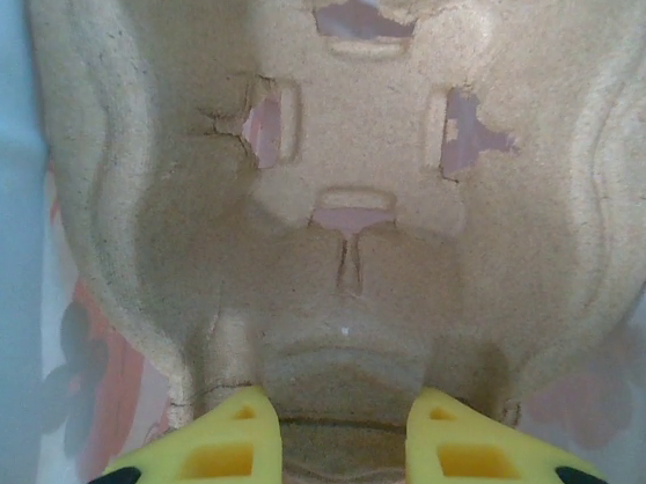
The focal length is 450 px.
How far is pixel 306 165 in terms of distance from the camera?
92mm

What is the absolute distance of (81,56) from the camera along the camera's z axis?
0.076 metres

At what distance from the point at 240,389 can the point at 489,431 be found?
4.8cm

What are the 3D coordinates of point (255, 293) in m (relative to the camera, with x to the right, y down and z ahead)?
(-0.014, 0.010, 0.091)

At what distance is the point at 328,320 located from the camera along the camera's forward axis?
8.6cm

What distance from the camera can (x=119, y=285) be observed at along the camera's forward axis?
84 mm

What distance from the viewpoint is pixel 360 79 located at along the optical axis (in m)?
0.085

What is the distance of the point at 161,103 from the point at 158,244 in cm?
2.6

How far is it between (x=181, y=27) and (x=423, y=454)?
3.16 inches

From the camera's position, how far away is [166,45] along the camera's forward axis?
79mm

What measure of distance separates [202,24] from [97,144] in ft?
0.091

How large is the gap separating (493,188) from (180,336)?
68 mm

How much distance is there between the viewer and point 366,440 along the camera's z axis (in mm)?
87

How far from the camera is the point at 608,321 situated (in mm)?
79

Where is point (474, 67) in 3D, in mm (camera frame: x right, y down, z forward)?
(27, -31, 80)

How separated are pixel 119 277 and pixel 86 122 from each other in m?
0.028

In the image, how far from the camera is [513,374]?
0.086 m

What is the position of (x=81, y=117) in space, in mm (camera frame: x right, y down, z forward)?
(-41, -21, 78)
